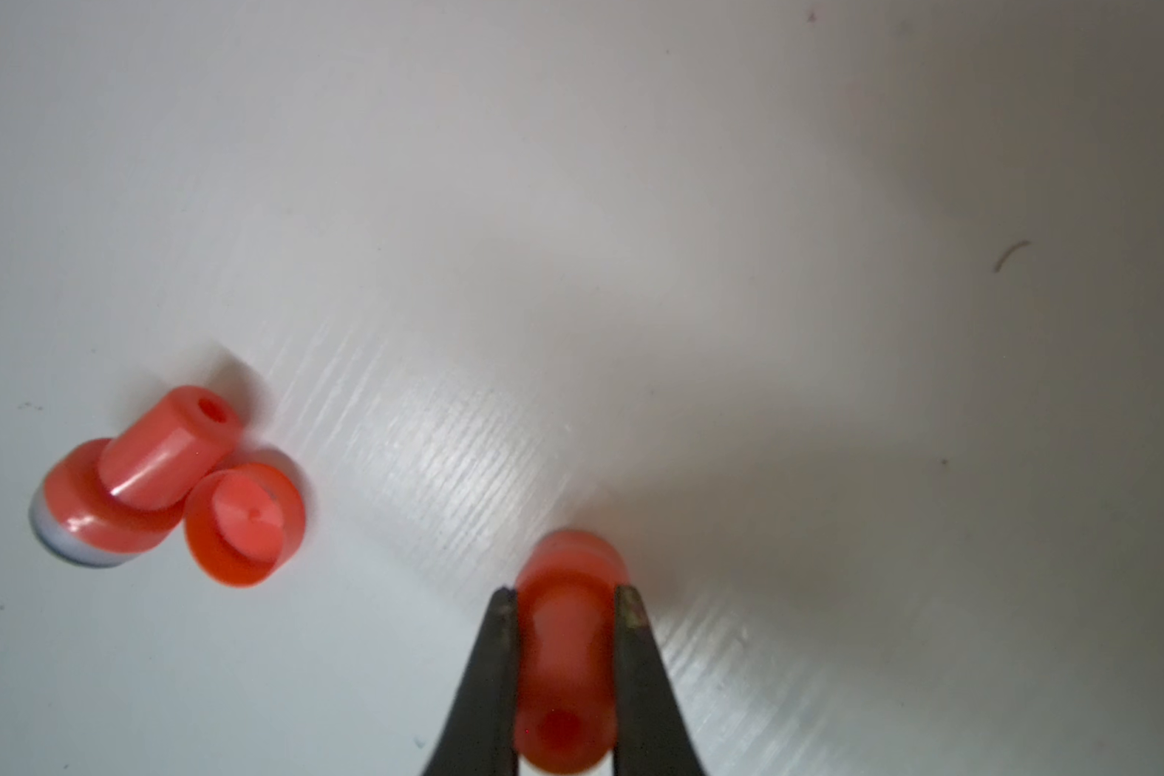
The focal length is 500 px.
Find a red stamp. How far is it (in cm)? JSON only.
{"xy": [140, 479], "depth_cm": 10.0}
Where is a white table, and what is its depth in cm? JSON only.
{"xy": [689, 174], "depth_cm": 9.9}
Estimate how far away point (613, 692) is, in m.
0.07
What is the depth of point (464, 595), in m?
0.11
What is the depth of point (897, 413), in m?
0.10
